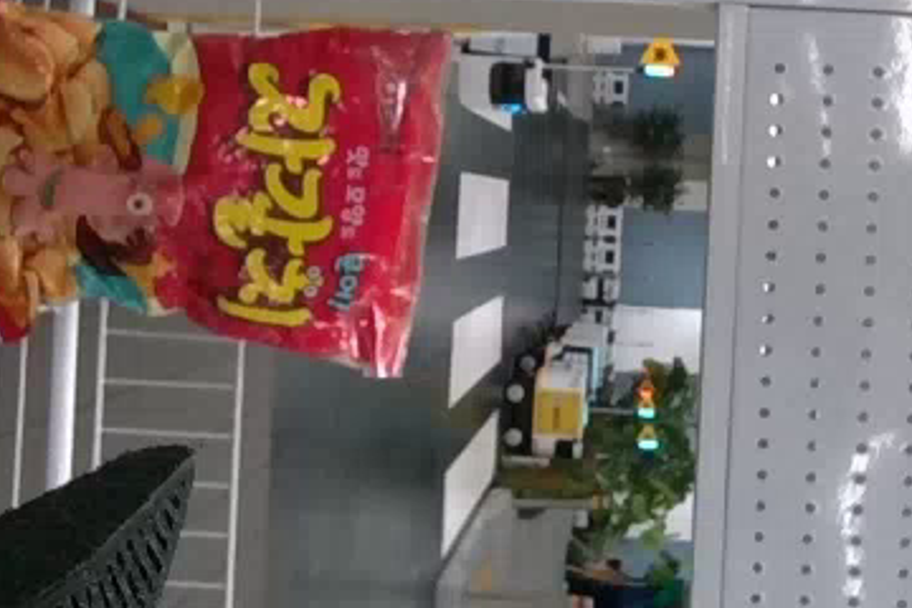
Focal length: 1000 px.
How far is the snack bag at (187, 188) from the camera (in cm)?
46.7
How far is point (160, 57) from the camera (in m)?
0.455
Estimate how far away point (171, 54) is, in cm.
45.6
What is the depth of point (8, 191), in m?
0.431
